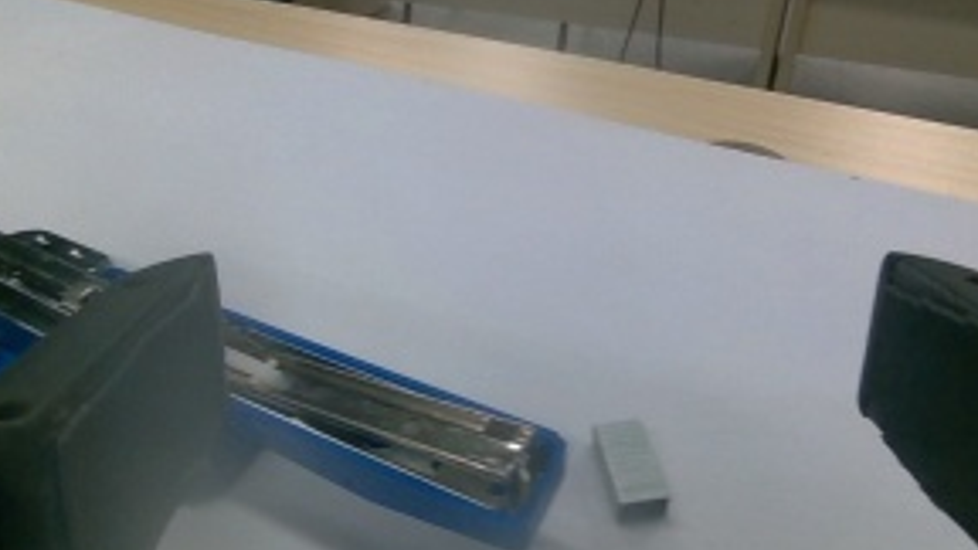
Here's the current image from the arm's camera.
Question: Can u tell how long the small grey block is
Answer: 24 millimetres.

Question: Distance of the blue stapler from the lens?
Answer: 150 millimetres.

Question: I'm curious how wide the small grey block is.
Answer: 14 millimetres.

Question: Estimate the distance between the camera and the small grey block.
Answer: 183 millimetres.

